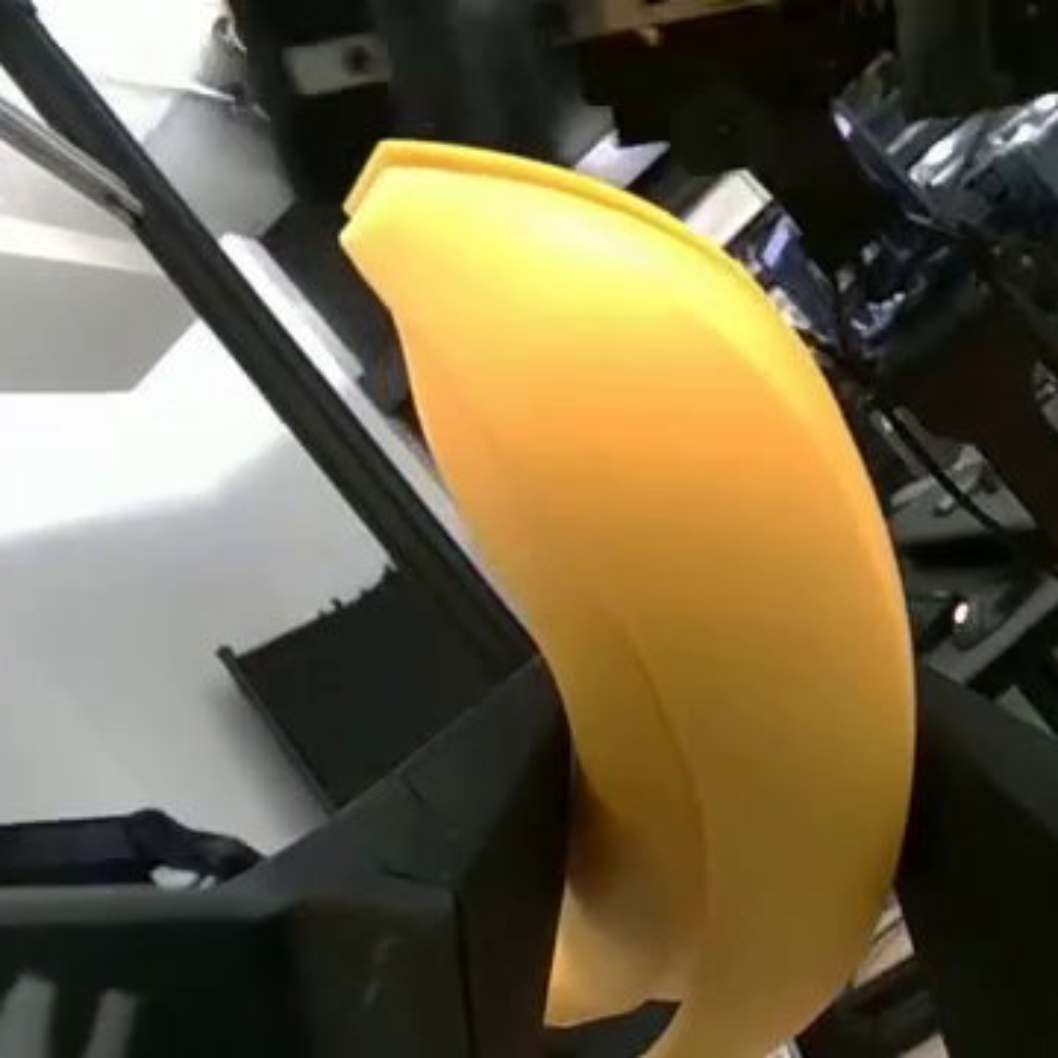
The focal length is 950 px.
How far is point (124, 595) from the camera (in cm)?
303.2
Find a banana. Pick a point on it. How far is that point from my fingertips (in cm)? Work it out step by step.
Where the fingertips would meet: at (733, 693), depth ≈ 10.9 cm
Banana: at (668, 615), depth ≈ 7.6 cm
Ahead = object depth − fingertip depth = 7.6 − 10.9 = -3.3 cm
Right of the fingertips ≈ -0.8 cm
Down from the fingertips ≈ -1.2 cm
Straight-line distance = √(ahead² + right² + down²) = √((-3.3)² + (-0.8)² + (-1.2)²) = 3.6 cm
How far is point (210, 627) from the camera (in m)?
3.17
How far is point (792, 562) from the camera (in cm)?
7.6
